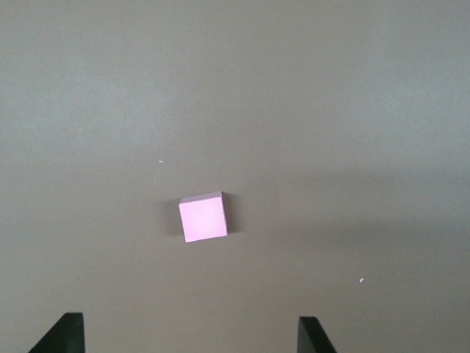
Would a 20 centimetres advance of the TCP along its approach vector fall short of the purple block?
yes
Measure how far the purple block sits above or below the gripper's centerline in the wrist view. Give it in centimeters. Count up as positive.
0.6
